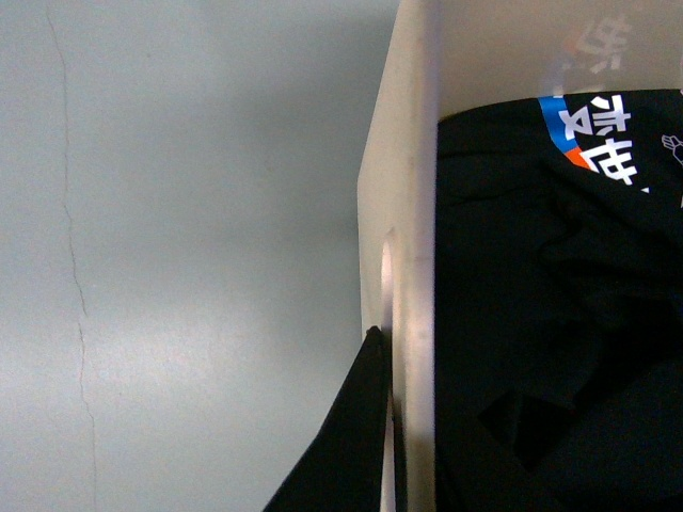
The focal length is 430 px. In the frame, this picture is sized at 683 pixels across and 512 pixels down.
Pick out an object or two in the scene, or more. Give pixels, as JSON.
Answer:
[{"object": "wall", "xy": [411, 213]}]

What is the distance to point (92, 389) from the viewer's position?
0.280m

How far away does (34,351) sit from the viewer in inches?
10.99

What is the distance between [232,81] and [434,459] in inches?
11.33

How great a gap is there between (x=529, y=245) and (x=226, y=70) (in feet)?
0.750

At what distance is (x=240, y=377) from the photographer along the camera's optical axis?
0.939 ft

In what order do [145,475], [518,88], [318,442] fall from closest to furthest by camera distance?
[318,442] < [518,88] < [145,475]

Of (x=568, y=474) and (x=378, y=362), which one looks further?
(x=568, y=474)

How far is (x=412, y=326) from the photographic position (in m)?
0.066

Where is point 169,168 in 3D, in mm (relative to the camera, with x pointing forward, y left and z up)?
(287, 116, 64)

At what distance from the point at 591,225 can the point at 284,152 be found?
0.197 m

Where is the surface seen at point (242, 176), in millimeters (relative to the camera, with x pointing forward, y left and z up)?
(289, 67, 58)

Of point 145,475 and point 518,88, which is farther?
point 145,475

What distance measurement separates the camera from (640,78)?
0.230m

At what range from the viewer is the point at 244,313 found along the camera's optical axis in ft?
0.942

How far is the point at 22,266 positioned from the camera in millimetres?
281

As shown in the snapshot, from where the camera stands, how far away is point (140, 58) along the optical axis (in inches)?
11.35

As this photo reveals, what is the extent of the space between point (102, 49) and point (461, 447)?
335mm
